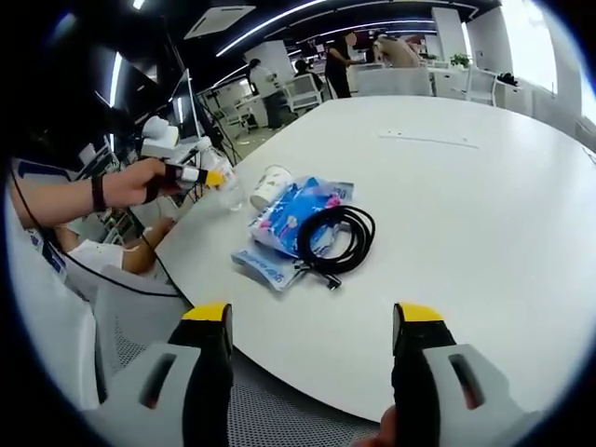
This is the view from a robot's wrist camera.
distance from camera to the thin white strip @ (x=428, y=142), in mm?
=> 415 millimetres
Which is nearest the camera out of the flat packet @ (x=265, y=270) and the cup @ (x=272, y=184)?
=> the flat packet
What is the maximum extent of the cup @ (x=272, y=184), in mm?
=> 94 millimetres
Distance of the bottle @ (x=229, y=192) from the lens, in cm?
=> 39.0 centimetres
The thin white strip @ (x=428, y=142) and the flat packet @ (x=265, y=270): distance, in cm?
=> 48.6 centimetres
